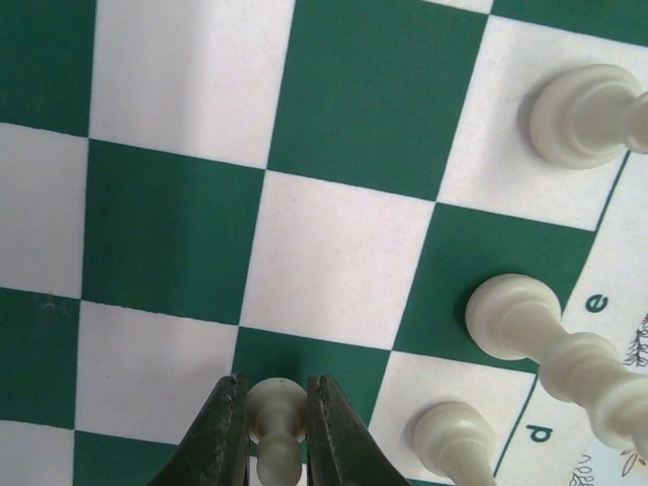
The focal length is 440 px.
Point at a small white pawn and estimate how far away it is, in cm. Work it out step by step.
Position in the image: (453, 432)
Edge pixels: (412, 443), (494, 443)
Span in pixels = 494 - 412 = 82 px
Actual span ~ 1.9 cm
Depth = focal length * actual span / span in pixels = 440 * 1.9 / 82 = 10.2 cm
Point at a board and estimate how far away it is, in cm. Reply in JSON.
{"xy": [175, 192], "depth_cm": 9.3}
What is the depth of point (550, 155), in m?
0.087
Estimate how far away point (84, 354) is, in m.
0.105
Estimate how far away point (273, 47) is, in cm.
8.5
